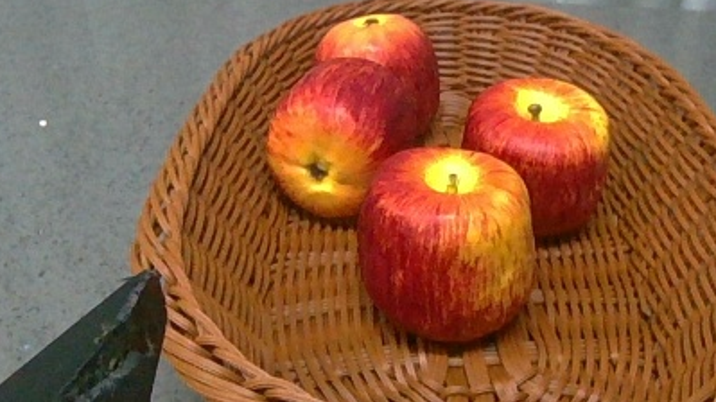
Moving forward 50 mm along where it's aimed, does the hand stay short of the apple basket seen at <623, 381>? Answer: Yes
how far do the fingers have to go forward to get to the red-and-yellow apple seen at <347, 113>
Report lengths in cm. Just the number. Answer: 19.4
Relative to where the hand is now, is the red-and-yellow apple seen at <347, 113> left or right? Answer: left
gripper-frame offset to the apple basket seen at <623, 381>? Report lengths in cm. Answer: 7.6 right; 13.8 down; 10.1 forward
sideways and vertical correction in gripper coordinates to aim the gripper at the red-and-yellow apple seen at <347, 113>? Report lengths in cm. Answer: 2.6 left; 7.8 down
